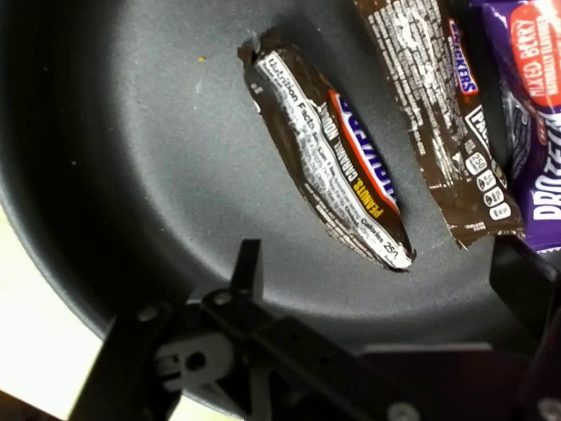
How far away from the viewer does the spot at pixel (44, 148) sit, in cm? 18.6cm
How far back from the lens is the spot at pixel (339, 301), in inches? 9.7in
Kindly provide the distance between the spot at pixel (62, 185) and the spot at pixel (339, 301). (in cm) 15.5cm
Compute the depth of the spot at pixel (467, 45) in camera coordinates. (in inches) 7.0in
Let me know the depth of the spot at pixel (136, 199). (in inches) 8.9in
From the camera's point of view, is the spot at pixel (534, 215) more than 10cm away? yes
